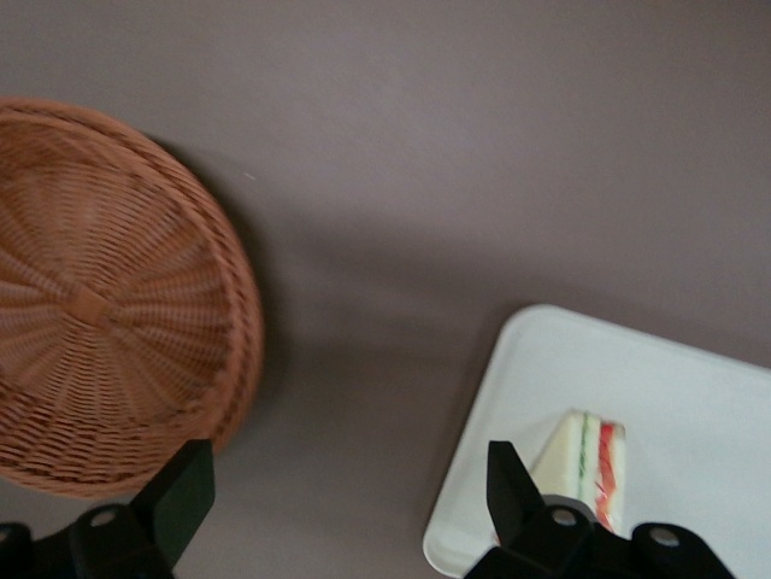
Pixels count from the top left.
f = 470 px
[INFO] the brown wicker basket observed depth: 37.0 cm.
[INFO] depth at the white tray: 39.0 cm.
